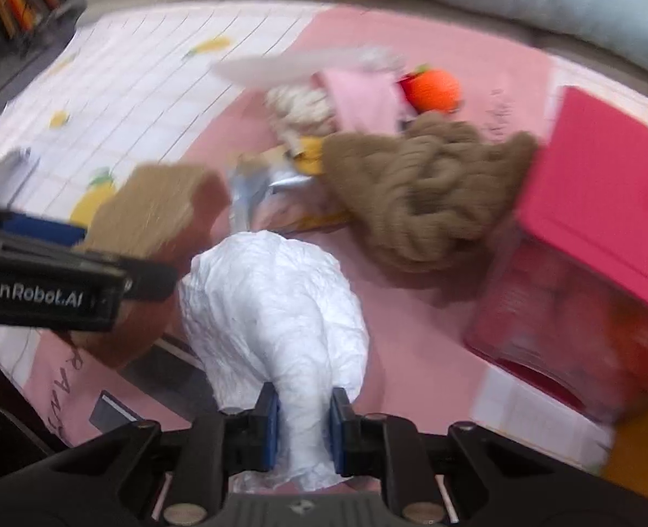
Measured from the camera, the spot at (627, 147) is 15 cm away.
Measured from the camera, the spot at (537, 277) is 15 cm away.
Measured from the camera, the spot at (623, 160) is 14 cm away.
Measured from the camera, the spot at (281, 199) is 25 cm away.
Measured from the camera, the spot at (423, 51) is 39 cm away.
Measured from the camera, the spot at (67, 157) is 38 cm away.
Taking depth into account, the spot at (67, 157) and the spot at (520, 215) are 44 cm apart.
